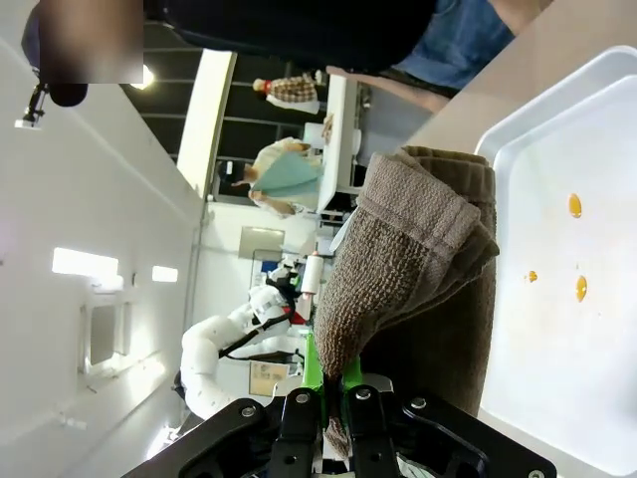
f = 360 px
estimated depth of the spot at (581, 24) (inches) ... 9.7
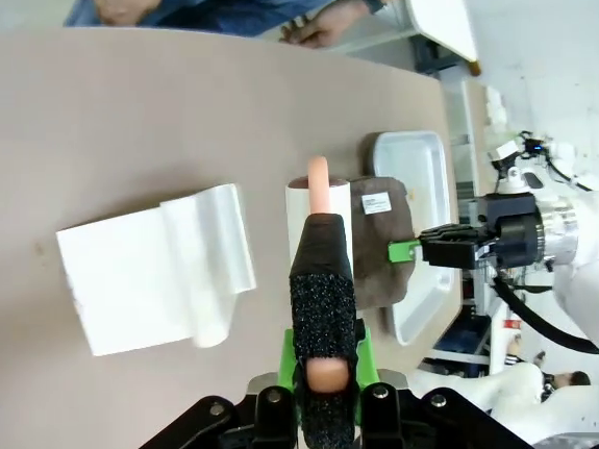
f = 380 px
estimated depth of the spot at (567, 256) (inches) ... 14.5
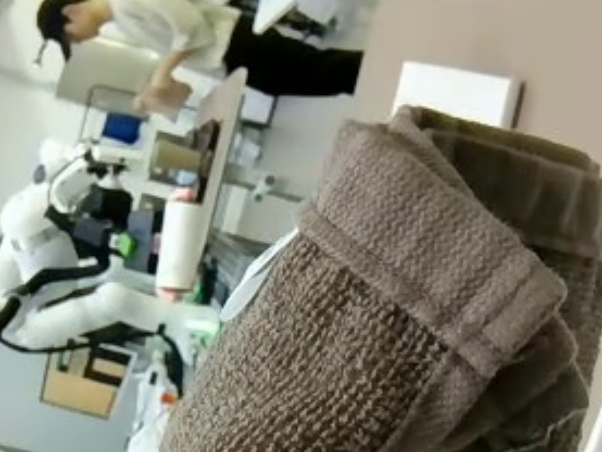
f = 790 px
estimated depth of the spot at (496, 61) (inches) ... 27.9
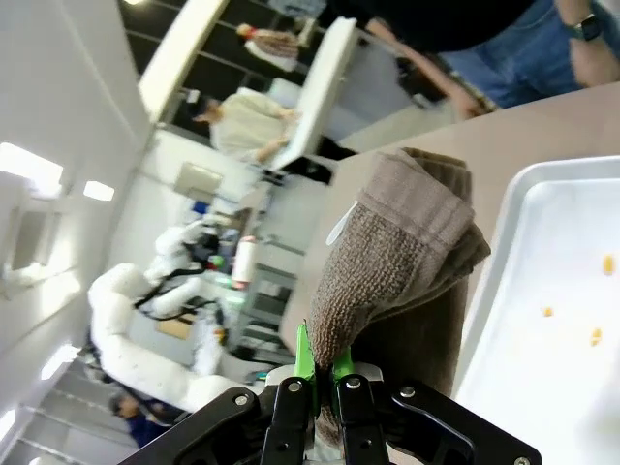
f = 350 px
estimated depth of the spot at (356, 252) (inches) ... 4.5
